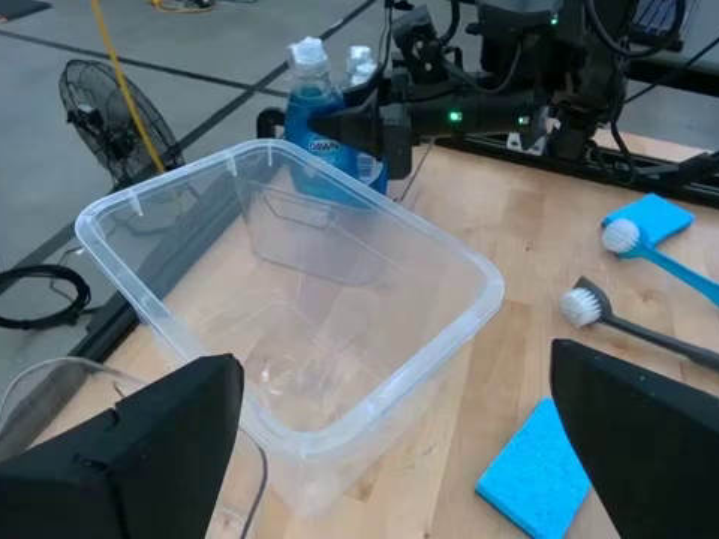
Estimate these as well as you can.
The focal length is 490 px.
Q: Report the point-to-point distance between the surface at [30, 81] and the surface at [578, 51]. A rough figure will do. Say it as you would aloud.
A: One hundred thirty-one inches.
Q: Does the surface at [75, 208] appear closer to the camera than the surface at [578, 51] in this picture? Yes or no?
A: No.
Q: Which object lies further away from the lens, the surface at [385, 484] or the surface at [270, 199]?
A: The surface at [270, 199].
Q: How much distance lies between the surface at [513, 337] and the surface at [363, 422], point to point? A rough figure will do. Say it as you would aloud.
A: Eleven inches.
